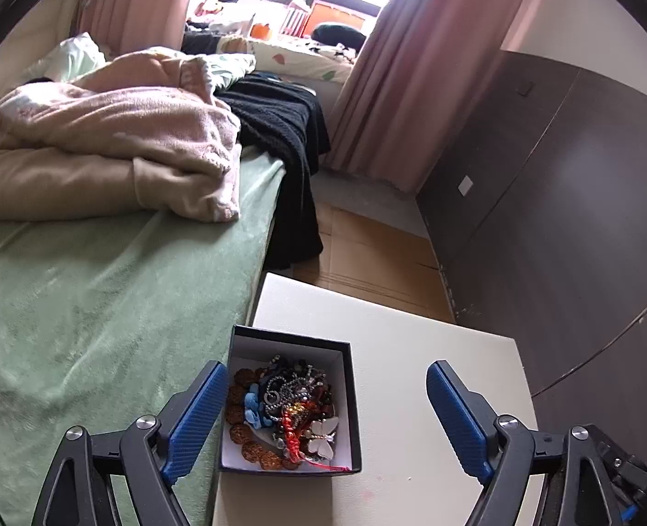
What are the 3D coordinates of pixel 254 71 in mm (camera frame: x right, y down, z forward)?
(-371, -1042, 1247)

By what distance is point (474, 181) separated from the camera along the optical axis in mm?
1153

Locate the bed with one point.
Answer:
(71,311)

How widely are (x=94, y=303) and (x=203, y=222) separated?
7.33 inches

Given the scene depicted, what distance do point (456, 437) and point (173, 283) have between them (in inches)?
11.92

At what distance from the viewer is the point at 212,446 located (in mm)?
186

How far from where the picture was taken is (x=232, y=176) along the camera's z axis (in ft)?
1.43

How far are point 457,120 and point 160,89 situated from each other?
1.45 meters

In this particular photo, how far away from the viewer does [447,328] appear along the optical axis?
37.8 cm

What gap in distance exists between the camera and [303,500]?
6.85 inches

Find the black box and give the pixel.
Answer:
(290, 403)

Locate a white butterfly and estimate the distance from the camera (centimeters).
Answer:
[321,435], 20.0 centimeters

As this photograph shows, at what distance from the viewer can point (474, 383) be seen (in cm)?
31.9

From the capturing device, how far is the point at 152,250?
303 mm

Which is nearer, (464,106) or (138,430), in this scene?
(138,430)

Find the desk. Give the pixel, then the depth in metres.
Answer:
(416, 380), 0.299 metres

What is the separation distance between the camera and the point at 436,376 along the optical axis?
96mm

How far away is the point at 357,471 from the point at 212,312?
208mm

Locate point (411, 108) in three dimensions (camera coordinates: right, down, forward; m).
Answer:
(0.457, -0.824, 1.284)

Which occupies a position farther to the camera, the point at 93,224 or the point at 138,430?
the point at 93,224

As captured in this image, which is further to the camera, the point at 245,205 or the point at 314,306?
the point at 245,205
